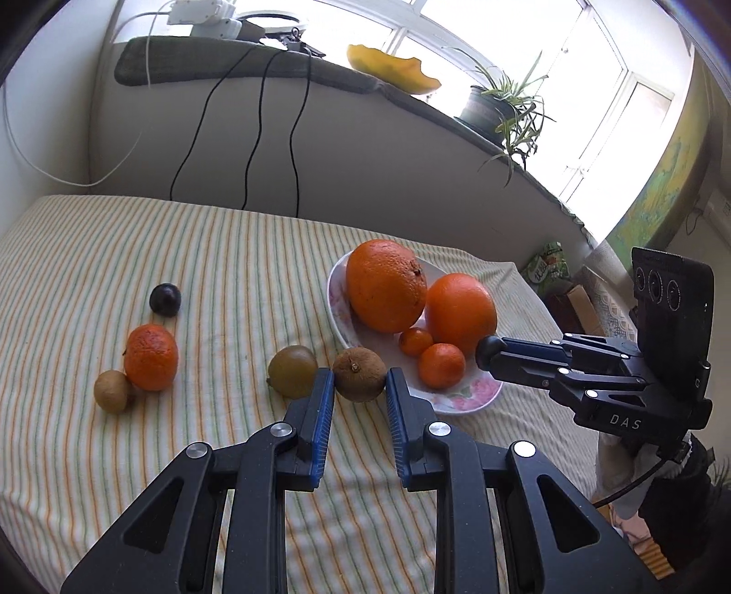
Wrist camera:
> How far away from the viewer does the spot at <365, 354> sit? I need it in mm. Tell me briefly.
Somewhere near 120 millimeters.
> How far off is the spot at <434, 145> from whoever took this picture? I need it in mm. Tell me briefly.
443 millimeters from the camera.
> Which of the spot at <511, 289> or the spot at <530, 194> is the shorter distance from the camera? Tell me briefly.
Pretty sure it's the spot at <511, 289>.
> What is the depth value of the spot at <346, 539>? I need it in mm. Tell me briefly.
I'd estimate 112 millimeters.
> Which lies at a shorter distance from the camera: the spot at <427, 82> or the spot at <177, 320>? Tell me briefly.
The spot at <177, 320> is in front.
> How far is the spot at <511, 289> to the spot at <530, 194>? I need it in mm. Tell me briefly.
The distance is about 361 millimeters.
